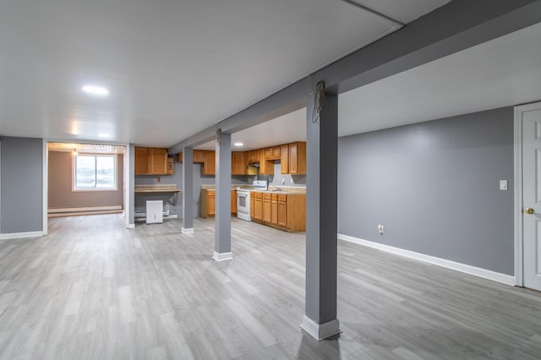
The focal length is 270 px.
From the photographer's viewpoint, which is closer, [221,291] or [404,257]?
[221,291]

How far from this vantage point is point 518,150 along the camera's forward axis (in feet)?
10.7

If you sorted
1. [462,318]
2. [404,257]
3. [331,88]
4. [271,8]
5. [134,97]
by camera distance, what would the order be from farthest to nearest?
[404,257]
[134,97]
[462,318]
[331,88]
[271,8]

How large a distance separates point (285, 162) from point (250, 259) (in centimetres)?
318

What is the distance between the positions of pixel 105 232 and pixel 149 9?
6.29m

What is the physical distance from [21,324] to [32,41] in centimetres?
235

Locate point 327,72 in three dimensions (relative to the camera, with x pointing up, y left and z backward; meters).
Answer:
(0.82, -0.44, -2.09)

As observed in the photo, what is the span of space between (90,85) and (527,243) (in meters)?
5.00

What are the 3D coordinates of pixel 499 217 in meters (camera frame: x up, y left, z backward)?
(-0.47, -2.88, -3.43)

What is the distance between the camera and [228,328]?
2.37 meters

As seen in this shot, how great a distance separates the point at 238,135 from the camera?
573 centimetres

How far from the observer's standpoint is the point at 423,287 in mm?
3225

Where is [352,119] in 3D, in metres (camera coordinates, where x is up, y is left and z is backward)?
(0.90, -1.21, -4.06)

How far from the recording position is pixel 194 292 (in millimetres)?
3113

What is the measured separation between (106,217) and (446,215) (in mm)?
9132

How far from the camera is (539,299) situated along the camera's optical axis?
115 inches

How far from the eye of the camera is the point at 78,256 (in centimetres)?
449

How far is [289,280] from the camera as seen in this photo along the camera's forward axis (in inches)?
136

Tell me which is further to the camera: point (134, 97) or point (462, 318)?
point (134, 97)

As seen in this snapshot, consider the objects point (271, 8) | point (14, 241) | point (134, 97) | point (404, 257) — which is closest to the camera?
point (271, 8)

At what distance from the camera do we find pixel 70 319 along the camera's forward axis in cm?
250

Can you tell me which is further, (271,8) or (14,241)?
(14,241)

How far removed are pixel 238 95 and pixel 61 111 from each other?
2.47 metres
